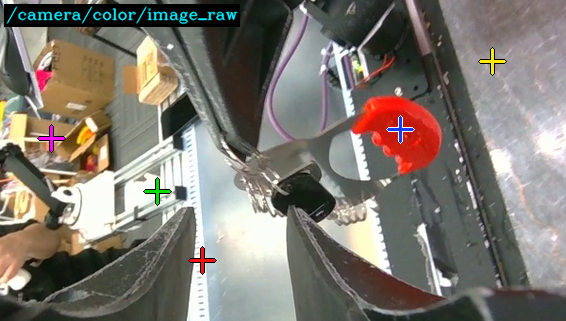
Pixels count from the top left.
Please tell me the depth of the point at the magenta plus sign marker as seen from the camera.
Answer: Somewhere near 110.9 inches.
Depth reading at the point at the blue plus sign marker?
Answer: 6.6 inches from the camera.
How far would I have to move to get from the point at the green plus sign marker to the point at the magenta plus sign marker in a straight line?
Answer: Approximately 95.5 inches.
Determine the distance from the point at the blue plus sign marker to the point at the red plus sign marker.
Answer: Around 24.9 inches, point to point.
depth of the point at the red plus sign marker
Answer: Roughly 29.0 inches from the viewpoint.
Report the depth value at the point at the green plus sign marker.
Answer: I'd estimate 34.0 inches.
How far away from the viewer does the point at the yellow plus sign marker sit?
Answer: The depth is 19.0 inches.
